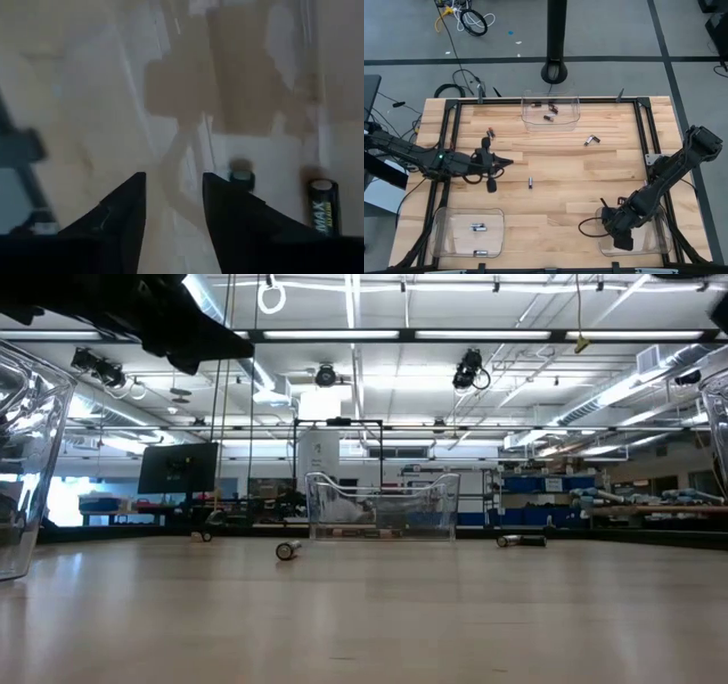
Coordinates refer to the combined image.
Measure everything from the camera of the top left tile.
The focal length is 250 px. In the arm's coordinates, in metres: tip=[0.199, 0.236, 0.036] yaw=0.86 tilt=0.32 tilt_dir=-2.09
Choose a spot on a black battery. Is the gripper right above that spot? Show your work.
Black battery: pixel (323, 207)
Where the gripper would land: (189, 145)
Gap right in the image ≈ 0.072 m
Gap up in the image ≈ -0.022 m
Image right, in the arm's axes = (cos(yaw), sin(yaw)) = (cos(0.86), sin(0.86)) = (0.652, 0.758)
Image up, in the arm's axes = (-sin(yaw), cos(yaw)) = (-0.758, 0.652)
Move = gap right × image right + gap up × image up = 0.072 × (0.652, 0.758) + (-0.022) × (-0.758, 0.652) = (0.064, 0.040) m
New position = tip + move = (0.199, 0.236) + (0.064, 0.040) = (0.263, 0.276) m
Distance to move = √(0.064² + 0.040²) = 0.075 m
Lined up (within 0.02 m)? 0.075 ≥ 0.02, so no
